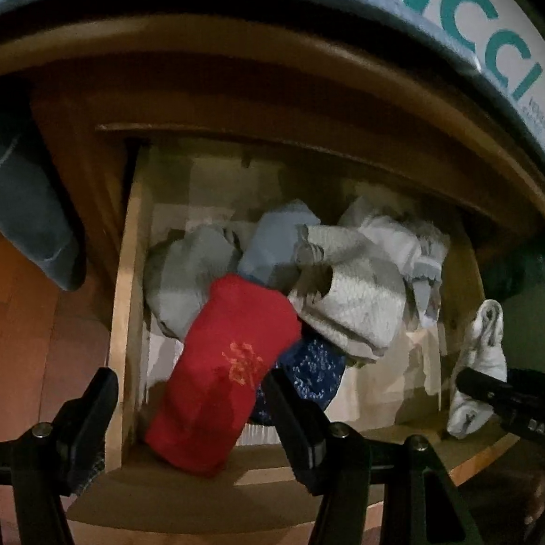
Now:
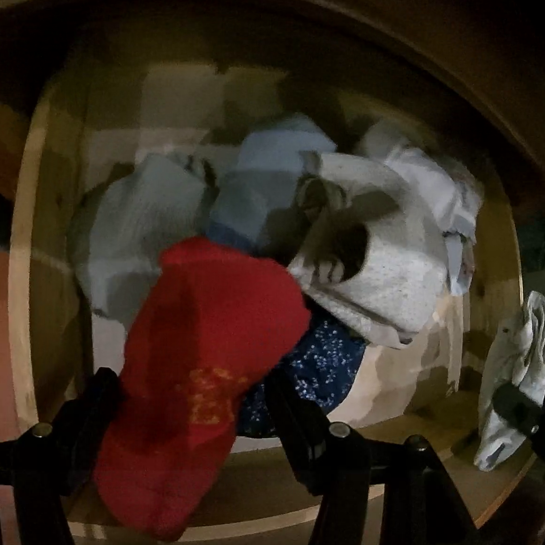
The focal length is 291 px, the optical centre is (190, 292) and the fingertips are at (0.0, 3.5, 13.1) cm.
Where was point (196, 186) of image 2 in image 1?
[229, 248]
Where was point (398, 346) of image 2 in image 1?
[372, 358]
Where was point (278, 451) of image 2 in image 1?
[279, 449]
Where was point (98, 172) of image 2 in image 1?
[160, 234]
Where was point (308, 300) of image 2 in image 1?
[302, 323]
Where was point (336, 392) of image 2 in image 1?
[325, 389]
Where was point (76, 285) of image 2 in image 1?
[145, 305]
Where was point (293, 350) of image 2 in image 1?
[291, 357]
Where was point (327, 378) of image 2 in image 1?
[317, 378]
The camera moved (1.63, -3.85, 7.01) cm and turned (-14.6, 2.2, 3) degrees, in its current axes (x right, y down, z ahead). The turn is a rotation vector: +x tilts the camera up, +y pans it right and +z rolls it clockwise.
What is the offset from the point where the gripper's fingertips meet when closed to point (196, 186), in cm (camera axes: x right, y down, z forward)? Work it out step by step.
Same point in image 1: (229, 248)
Lens distortion: small
Corrected for the turn = (229, 248) rotated by (14.6, -2.2, -3) degrees = (216, 166)
Disparity in x = 216 - 196 = 20 px
Pixels from centre = 216 - 190 = 26 px
Depth = (focal length * move right - pixels from centre * move ahead) / disparity = (291 * 1.63 - 26 * 7.01) / 20 = (474.33 - 182.26) / 20 = 292.07 / 20 = 14.6 cm
Right of the camera: about 0.3 cm
Down from the camera: about -5.6 cm
Offset = (right, down, depth) - fingertips = (0.3, -5.6, 14.6) - (0.0, 3.5, 13.1) = (0.3, -9.1, 1.5) cm
Would closing now pinch that exact spot? no
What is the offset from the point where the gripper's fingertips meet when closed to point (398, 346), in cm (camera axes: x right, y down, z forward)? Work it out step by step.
Same point in image 1: (372, 358)
Lens distortion: significant, but it mostly cancels in the depth
Corrected for the turn = (372, 358) rotated by (14.6, -2.2, -3) degrees = (355, 273)
Disparity in y = 273 - 346 = -73 px
Pixels from centre = 273 - 292 = -19 px
Depth = (focal length * move down - pixels from centre * move ahead) / disparity = (291 * (-3.85) - (-19) * 7.01) / (-73) = (-1120.35 - (-133.19)) / (-73) = -987.16 / (-73) = 13.5 cm
Right of the camera: about 12.1 cm
Down from the camera: about 3.1 cm
Offset = (right, down, depth) - fingertips = (12.1, 3.1, 13.5) - (0.0, 3.5, 13.1) = (12.1, -0.4, 0.4) cm
Would closing now pinch that exact spot? no
